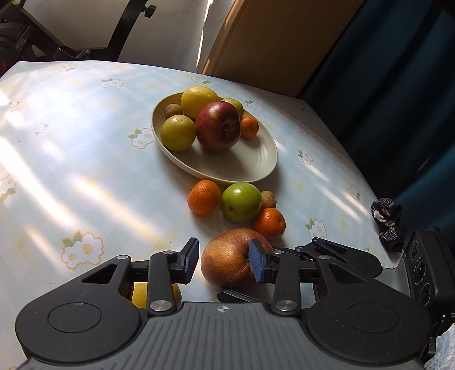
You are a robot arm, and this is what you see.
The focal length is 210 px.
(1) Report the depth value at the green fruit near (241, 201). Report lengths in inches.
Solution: 8.8 inches.
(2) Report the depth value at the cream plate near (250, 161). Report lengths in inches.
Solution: 12.7 inches.
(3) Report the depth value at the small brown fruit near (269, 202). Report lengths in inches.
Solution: 10.3 inches.
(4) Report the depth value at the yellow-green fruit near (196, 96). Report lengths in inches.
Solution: 11.3 inches.
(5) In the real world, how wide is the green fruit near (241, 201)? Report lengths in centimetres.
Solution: 4.5 centimetres.
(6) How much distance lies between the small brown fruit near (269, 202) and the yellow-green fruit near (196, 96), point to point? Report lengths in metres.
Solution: 0.182 metres.
